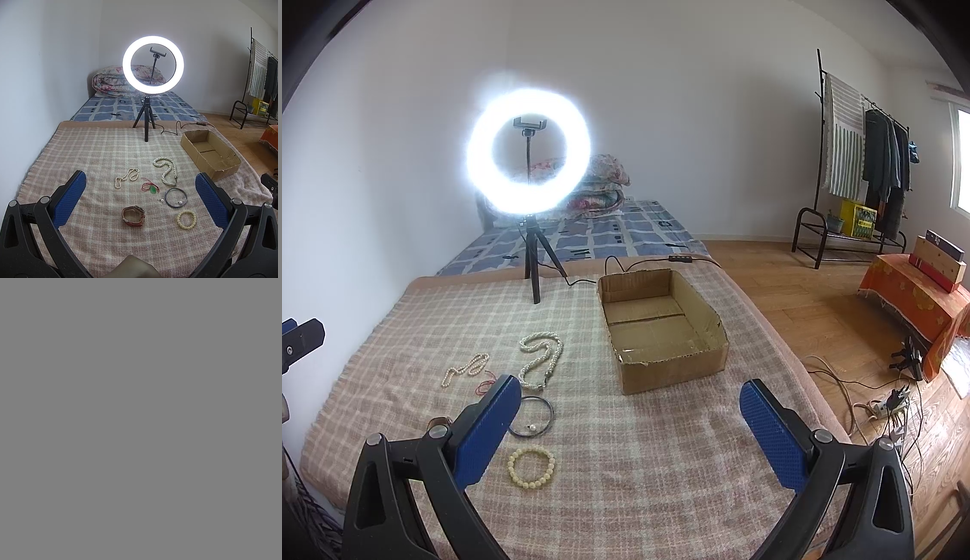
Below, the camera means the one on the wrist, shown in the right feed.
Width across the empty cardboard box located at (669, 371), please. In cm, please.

About 19.2 cm, judging by the image.

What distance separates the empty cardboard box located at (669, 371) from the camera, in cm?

Its depth is about 34.9 cm.

